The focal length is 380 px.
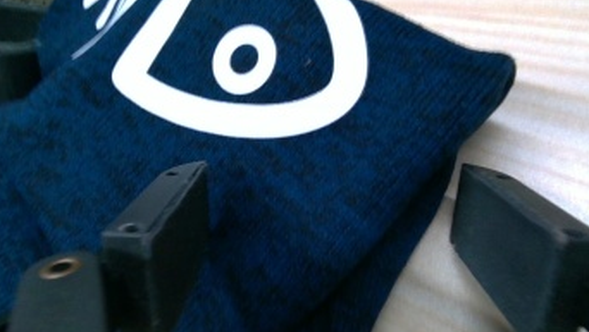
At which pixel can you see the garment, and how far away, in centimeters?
(274, 176), 10.0 centimeters

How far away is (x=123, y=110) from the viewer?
5.17 inches

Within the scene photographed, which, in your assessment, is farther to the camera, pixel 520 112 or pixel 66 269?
pixel 520 112

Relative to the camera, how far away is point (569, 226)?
63 millimetres

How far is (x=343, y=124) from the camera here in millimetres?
98

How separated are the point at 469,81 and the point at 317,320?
0.068 metres

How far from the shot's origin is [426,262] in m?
0.100

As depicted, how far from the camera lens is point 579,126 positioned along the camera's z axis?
10.6cm

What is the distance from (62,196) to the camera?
125mm

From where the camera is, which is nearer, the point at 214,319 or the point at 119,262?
the point at 119,262

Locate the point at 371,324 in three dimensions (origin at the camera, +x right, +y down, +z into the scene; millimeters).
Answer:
(18, 38, 89)

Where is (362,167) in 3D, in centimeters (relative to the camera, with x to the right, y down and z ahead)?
(1.7, 0.0, 9.2)

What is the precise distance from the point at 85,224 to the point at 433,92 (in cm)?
10.9

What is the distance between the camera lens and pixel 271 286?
0.090m

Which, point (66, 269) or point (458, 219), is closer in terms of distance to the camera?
point (66, 269)

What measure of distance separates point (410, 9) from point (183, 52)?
0.296 feet

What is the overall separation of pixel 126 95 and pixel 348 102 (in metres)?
0.082

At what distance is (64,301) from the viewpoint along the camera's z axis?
0.054 metres
